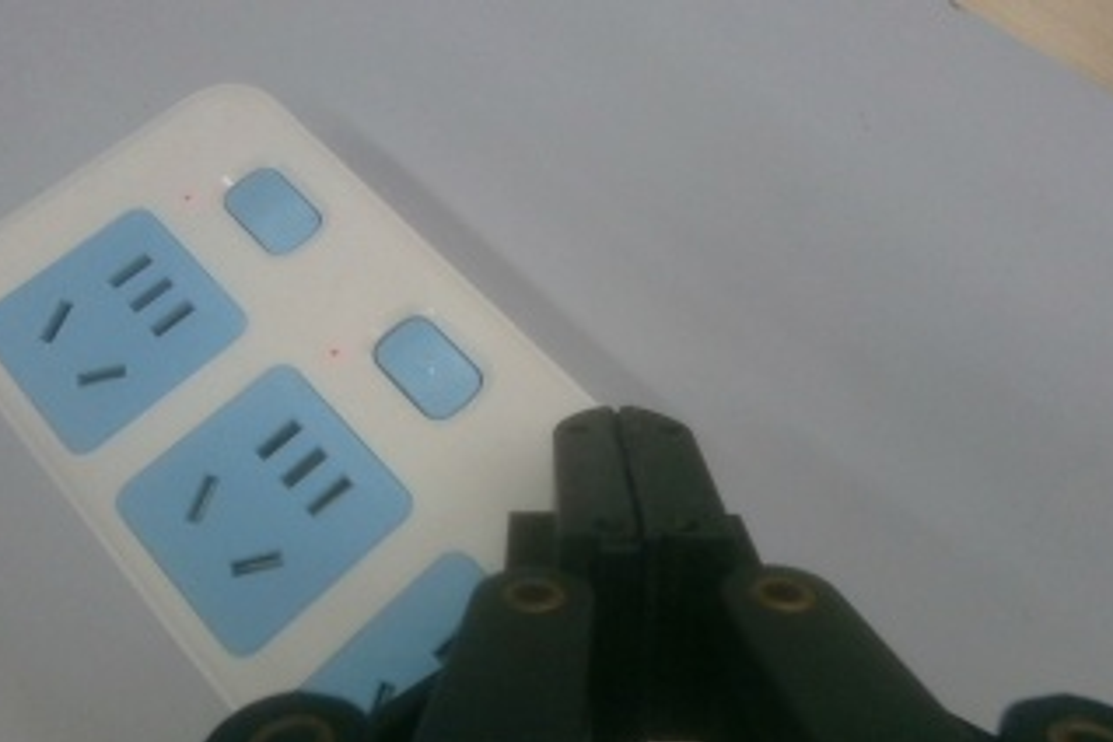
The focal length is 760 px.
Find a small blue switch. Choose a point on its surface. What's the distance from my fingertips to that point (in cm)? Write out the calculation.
Where the fingertips would meet: pixel (608, 464), depth ≈ 11.2 cm
Small blue switch: pixel (274, 211), depth ≈ 13.5 cm
Forward = object depth − fingertip depth = 13.5 − 11.2 = 2.3 cm
Right of the fingertips ≈ -5.7 cm
Down from the fingertips ≈ -4.3 cm
Distance = √(forward² + right² + down²) = √(2.3² + (-5.7)² + (-4.3)²) = 7.5 cm
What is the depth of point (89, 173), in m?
0.138
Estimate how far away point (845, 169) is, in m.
0.173
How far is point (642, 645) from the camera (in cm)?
8.0
